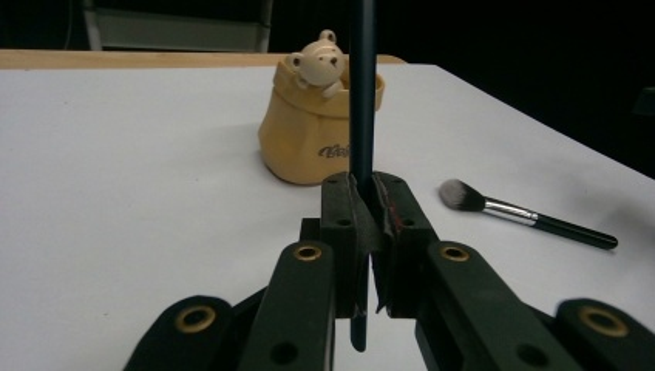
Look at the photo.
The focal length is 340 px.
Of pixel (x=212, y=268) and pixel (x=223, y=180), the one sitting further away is pixel (x=223, y=180).
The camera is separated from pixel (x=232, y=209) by 22 centimetres.
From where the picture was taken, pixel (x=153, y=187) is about 21 centimetres away.
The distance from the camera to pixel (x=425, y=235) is 8 centimetres.
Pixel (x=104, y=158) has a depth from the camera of 22 centimetres.
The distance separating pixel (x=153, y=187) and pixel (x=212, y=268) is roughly 8 centimetres.
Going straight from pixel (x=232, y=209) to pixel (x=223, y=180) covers 3 centimetres.
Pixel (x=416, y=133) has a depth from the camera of 37 centimetres.
